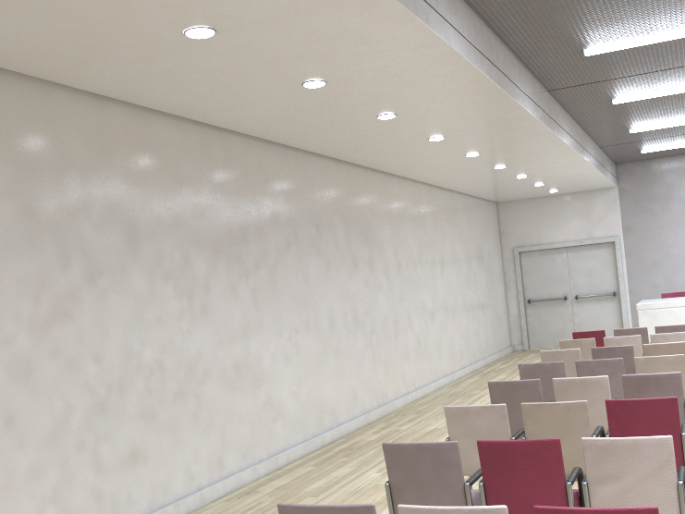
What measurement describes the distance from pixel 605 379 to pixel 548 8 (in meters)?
3.17

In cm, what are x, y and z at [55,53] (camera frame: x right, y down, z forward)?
(-188, -133, 550)

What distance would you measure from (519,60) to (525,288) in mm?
10966

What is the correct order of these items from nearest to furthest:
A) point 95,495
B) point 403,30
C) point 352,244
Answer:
point 403,30 → point 95,495 → point 352,244

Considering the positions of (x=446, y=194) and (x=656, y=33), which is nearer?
(x=656, y=33)

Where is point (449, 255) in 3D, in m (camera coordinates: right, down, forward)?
(2.00, -0.02, 15.19)

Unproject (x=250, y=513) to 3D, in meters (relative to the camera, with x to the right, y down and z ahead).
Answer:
(-0.76, 2.14, 6.80)

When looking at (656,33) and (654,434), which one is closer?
(654,434)

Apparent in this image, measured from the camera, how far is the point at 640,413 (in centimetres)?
517

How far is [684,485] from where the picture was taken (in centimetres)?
437

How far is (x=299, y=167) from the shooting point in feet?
32.3

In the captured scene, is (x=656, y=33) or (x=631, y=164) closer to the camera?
(x=656, y=33)

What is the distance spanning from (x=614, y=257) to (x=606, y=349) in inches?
391

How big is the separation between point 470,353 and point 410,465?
37.6 ft

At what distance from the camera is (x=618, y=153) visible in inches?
646

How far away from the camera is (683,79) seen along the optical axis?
10164 millimetres

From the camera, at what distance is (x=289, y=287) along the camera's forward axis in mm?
9287

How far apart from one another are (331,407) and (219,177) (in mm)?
3317

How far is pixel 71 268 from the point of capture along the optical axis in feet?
20.3

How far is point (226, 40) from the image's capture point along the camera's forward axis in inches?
218

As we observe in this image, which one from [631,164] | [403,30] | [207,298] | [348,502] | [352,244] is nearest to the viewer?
[403,30]

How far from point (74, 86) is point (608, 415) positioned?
4.54 meters

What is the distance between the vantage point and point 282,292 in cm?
912
